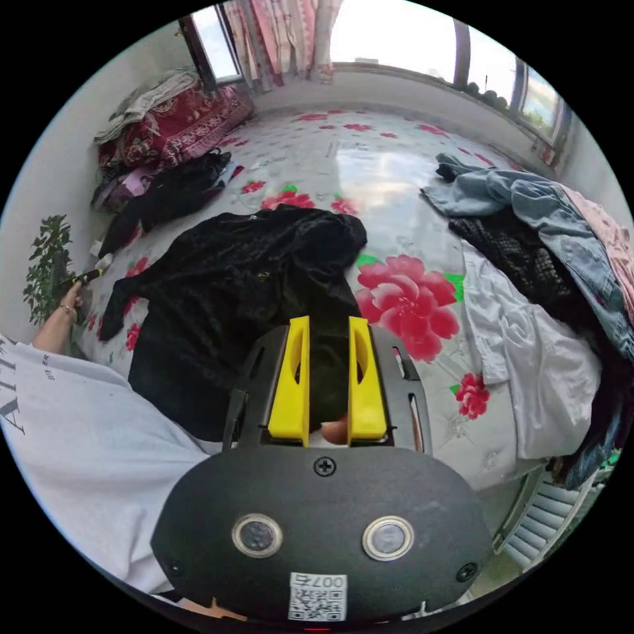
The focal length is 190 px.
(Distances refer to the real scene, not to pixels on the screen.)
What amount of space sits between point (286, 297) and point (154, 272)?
0.547 m

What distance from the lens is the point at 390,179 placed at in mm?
547

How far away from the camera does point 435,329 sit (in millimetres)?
357

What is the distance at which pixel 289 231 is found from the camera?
1.561 feet

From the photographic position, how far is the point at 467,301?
1.196 ft

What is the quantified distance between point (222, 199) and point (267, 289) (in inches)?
20.95

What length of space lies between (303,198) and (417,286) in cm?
45.8

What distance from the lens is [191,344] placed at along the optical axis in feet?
1.244

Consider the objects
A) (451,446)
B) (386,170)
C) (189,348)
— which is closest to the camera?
(451,446)

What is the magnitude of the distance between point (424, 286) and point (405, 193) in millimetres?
389

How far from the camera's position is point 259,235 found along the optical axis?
19.38 inches

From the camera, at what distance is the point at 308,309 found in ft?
1.293

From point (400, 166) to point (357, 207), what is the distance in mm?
403

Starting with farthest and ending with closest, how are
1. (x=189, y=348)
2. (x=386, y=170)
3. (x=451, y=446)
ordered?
(x=386, y=170)
(x=189, y=348)
(x=451, y=446)

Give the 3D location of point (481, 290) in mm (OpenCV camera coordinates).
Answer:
(421, -86, 365)

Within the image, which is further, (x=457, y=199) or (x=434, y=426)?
(x=457, y=199)

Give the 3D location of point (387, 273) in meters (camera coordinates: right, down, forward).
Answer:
(0.165, -0.118, 0.411)

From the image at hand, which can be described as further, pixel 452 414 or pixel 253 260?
pixel 253 260

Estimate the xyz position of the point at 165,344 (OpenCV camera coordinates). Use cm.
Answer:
(-39.7, 5.4, 38.2)

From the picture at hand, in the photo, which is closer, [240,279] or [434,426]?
[434,426]

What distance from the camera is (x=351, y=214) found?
1.603 feet

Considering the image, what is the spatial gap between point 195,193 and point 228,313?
58.4 cm

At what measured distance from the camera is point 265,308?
41.1 cm
